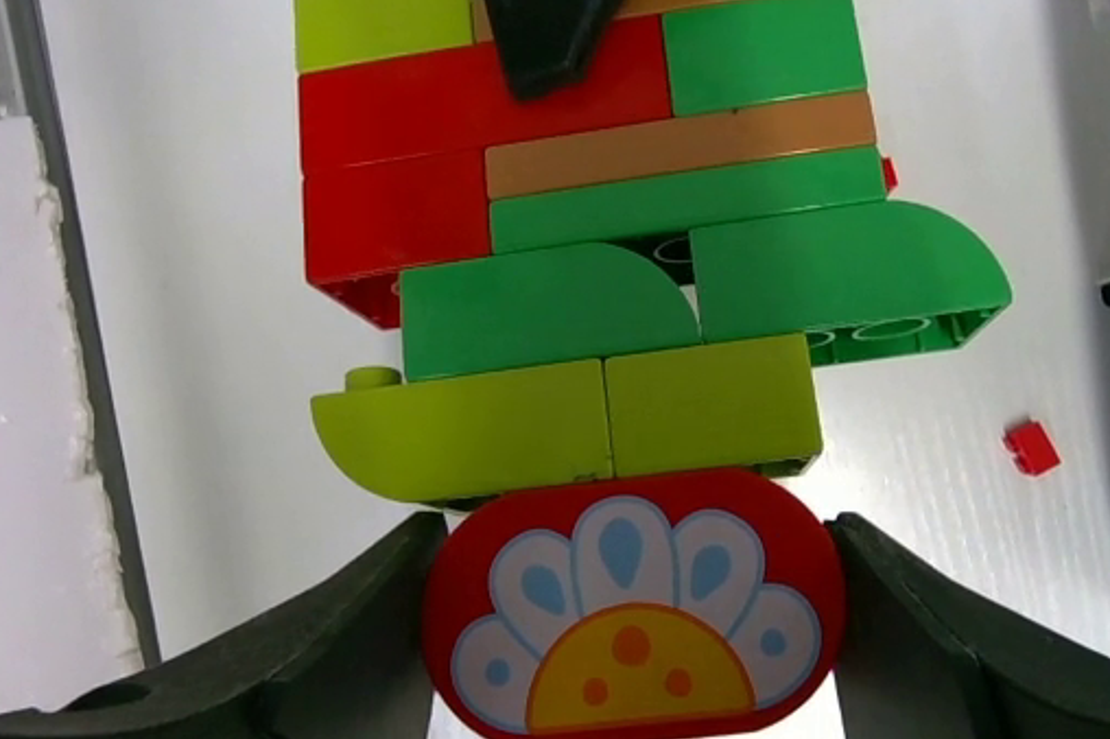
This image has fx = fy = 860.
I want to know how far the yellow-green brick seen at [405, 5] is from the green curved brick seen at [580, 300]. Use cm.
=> I'd say 6.4 cm.
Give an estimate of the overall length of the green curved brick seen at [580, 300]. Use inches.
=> Maybe 1.7 in.
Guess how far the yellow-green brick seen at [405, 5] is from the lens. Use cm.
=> Maybe 15.0 cm.
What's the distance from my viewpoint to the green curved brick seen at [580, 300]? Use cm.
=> I'd say 13.6 cm.
